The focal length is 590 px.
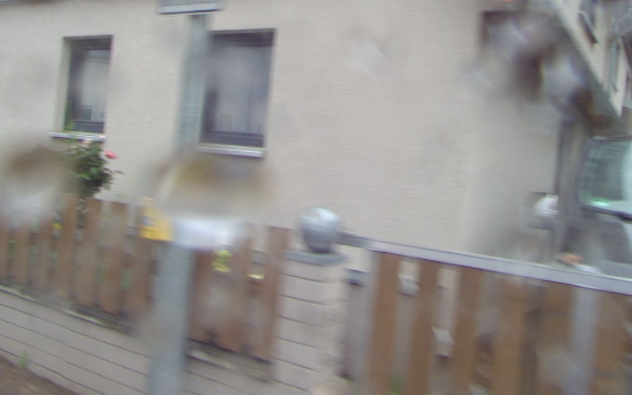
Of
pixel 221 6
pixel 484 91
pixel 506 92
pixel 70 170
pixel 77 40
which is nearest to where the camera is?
pixel 221 6

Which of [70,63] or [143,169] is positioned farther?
[70,63]

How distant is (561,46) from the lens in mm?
4351

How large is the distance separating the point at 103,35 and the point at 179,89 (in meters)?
1.19

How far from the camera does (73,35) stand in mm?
6062

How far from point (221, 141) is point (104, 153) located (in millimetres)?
1316

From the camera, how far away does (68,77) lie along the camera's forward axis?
6.30m

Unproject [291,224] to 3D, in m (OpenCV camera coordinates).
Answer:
(-0.19, 0.20, 4.63)

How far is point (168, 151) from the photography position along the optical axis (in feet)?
17.6

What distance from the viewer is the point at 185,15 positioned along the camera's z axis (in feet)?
8.55

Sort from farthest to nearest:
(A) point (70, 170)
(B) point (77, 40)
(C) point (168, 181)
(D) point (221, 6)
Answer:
(B) point (77, 40), (C) point (168, 181), (A) point (70, 170), (D) point (221, 6)

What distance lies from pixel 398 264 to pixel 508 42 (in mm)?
1877

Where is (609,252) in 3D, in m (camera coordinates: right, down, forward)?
(1.13, 0.20, 2.26)

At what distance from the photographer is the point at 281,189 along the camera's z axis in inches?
185

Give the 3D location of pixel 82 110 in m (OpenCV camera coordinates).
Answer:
(-2.51, -0.90, 6.35)

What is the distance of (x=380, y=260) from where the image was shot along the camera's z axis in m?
4.17

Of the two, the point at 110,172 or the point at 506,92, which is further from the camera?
the point at 110,172

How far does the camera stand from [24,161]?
645 cm

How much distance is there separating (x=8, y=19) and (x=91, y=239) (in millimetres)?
3317

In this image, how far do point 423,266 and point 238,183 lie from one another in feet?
5.71

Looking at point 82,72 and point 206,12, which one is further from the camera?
point 82,72

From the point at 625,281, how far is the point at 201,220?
1.84 m

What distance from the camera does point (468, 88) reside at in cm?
390
